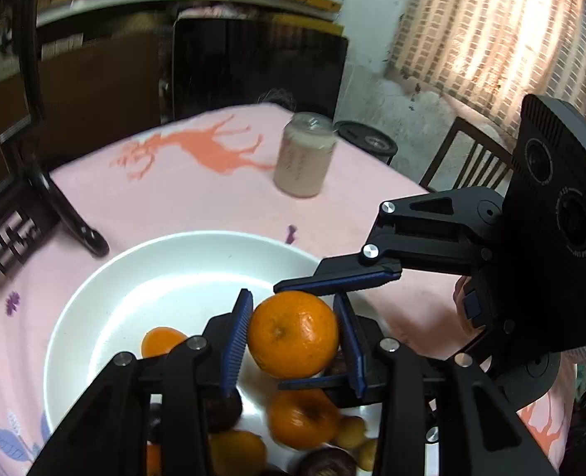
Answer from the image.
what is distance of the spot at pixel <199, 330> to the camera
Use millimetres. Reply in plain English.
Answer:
The spot at pixel <199, 330> is at a depth of 174 mm.
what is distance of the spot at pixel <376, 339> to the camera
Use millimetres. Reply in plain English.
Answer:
The spot at pixel <376, 339> is at a depth of 85 mm.
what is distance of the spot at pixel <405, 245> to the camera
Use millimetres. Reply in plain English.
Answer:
The spot at pixel <405, 245> is at a depth of 113 mm.
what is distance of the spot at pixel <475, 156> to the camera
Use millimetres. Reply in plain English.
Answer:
The spot at pixel <475, 156> is at a depth of 663 mm.
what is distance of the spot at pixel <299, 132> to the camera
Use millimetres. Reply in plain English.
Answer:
The spot at pixel <299, 132> is at a depth of 259 mm.
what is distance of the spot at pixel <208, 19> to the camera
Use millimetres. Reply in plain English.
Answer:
The spot at pixel <208, 19> is at a depth of 584 mm.
